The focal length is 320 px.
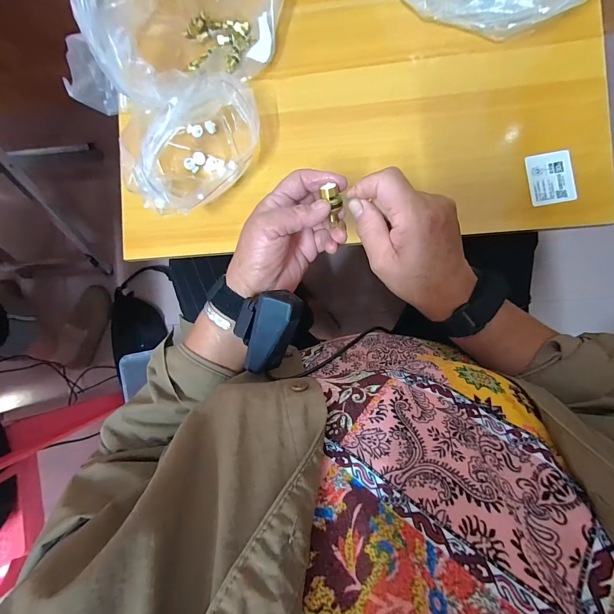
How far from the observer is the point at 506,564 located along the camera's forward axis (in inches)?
5.23

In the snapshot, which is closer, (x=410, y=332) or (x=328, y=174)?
(x=328, y=174)

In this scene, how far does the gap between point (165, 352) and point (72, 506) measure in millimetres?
128

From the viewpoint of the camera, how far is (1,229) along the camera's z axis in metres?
0.89

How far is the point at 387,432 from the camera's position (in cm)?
19.0

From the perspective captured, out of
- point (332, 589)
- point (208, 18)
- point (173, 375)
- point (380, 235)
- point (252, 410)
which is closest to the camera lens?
point (332, 589)

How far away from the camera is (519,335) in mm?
274

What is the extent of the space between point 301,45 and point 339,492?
0.49m

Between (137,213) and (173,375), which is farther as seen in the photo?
(137,213)

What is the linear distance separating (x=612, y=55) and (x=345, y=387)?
1.22m

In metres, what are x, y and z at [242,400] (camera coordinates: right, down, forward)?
(-0.044, 0.064, 0.220)

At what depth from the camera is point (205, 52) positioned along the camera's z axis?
0.41 meters

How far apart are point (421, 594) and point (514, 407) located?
0.11m

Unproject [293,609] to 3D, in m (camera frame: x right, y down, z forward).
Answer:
(-0.005, 0.116, 0.123)

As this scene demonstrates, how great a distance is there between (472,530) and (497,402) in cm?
7.4

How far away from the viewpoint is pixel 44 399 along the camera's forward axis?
109.2 cm

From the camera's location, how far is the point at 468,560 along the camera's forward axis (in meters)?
0.14

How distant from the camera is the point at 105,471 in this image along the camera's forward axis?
246 millimetres

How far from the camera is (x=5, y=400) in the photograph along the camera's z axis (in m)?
0.98

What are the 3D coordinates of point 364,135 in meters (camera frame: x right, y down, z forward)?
(0.070, -0.208, 0.391)

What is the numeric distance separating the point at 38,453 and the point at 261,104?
2.679 feet

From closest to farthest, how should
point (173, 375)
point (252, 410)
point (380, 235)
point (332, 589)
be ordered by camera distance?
point (332, 589) < point (252, 410) < point (380, 235) < point (173, 375)

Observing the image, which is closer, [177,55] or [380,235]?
[380,235]
